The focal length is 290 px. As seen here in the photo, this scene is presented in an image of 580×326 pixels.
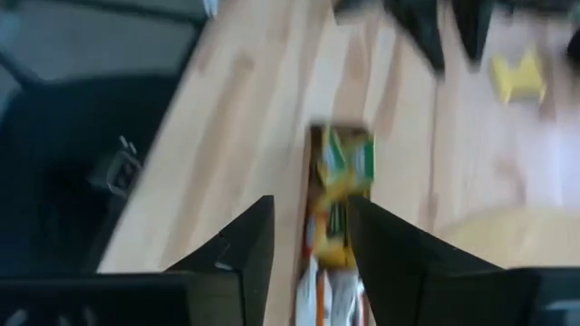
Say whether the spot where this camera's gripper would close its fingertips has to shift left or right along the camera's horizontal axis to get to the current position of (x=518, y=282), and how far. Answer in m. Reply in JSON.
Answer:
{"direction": "right", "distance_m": 0.020}

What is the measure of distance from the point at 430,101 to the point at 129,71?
1.525ft

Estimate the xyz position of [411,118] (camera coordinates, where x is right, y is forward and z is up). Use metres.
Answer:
(0.176, 0.416, 0.062)

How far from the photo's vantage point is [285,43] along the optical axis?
473mm

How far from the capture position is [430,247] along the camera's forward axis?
67 millimetres

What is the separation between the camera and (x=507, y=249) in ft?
1.14

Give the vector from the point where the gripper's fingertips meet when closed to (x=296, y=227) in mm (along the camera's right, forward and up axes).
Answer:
(1, 256, -63)

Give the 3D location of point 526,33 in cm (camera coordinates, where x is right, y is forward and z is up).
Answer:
(38.0, 46.4, 20.4)

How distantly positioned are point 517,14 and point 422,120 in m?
0.27

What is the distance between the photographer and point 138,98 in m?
0.45

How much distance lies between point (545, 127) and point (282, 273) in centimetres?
41.0

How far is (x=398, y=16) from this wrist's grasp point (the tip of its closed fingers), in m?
0.22

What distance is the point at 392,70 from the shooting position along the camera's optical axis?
447mm

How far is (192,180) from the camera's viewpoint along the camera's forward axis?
39.1cm

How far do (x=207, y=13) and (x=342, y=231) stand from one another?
17.01 inches

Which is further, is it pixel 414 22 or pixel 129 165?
pixel 129 165

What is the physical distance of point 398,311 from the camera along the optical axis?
7.0cm

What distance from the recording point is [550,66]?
43.9 cm

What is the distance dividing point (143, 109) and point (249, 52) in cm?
18.4

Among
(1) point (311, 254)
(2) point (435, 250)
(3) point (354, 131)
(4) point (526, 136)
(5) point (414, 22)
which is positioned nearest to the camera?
(2) point (435, 250)

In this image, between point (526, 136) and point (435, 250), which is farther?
point (526, 136)

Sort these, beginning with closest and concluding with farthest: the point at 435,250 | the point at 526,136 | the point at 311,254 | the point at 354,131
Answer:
the point at 435,250 < the point at 311,254 < the point at 354,131 < the point at 526,136

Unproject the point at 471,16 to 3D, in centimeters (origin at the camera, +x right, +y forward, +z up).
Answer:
(16.0, 25.3, 12.6)

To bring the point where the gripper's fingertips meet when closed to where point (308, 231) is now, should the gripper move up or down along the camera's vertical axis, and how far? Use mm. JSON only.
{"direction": "down", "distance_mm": 55}

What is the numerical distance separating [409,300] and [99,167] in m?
0.38

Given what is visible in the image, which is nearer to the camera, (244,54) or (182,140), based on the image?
(182,140)

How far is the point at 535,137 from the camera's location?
0.40m
